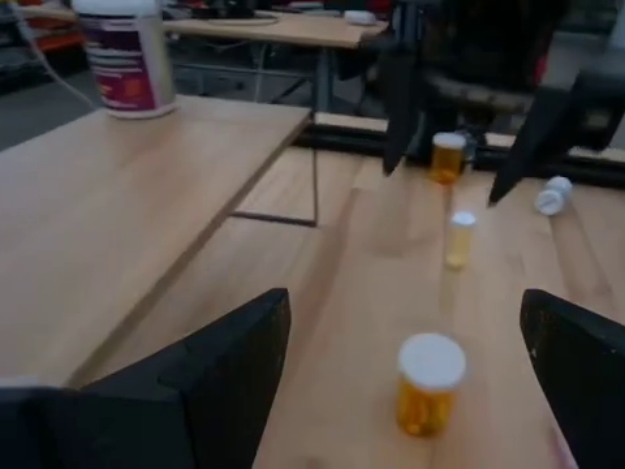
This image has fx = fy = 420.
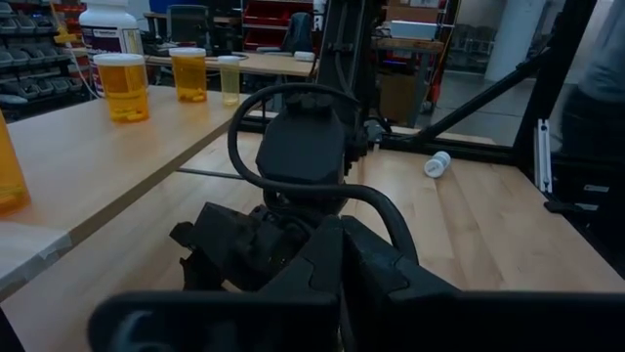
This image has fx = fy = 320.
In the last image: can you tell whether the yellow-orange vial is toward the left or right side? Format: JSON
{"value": "left"}

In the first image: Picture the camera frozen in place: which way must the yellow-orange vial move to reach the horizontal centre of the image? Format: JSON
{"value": "left"}

